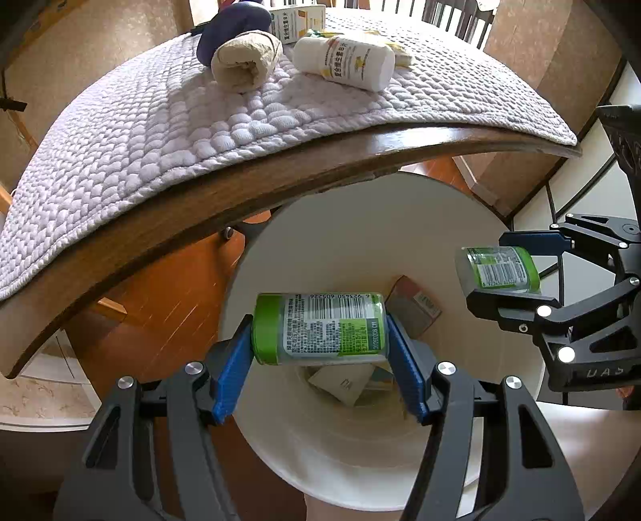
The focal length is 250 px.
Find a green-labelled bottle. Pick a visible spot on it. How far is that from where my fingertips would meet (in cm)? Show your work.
Where the fingertips would meet: pixel (318, 326), depth ~ 13.1 cm
Green-labelled bottle: pixel (320, 328), depth ~ 9.7 cm
Forward = object depth - fingertip depth = 9.7 - 13.1 = -3.4 cm
Right of the fingertips ~ 0.1 cm
Down from the fingertips ~ -0.8 cm
Distance = sqrt(forward**2 + right**2 + down**2) = sqrt((-3.4)**2 + 0.1**2 + (-0.8)**2) = 3.5 cm
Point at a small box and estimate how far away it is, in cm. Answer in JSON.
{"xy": [412, 304], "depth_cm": 28.3}
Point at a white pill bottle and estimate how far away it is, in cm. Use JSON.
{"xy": [344, 60], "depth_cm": 9.2}
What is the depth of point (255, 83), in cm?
10.4
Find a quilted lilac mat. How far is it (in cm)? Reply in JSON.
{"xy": [160, 132], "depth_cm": 9.6}
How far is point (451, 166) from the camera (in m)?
1.205
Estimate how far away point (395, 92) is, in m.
0.112
